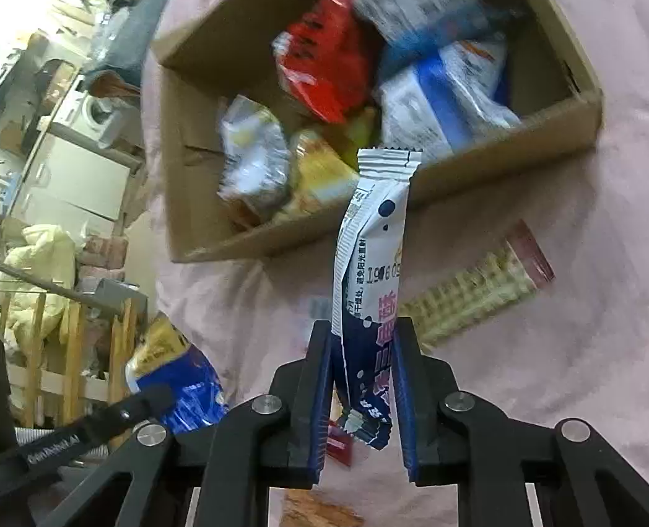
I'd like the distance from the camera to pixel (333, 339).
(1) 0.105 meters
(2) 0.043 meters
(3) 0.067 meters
(1) 0.105 meters
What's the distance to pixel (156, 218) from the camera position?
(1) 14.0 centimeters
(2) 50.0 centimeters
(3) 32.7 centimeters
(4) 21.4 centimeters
(2) 50.0 centimeters
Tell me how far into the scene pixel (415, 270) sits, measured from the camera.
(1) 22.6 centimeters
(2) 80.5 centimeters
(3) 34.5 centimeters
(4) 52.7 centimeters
(1) 22.6 centimeters
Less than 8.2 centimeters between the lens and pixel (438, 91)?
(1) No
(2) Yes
(1) No
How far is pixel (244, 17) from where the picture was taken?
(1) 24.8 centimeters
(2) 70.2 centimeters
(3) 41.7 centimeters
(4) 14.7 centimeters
(1) 24.8 centimeters
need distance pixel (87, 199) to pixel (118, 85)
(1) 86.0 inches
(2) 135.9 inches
(1) 86.0 inches
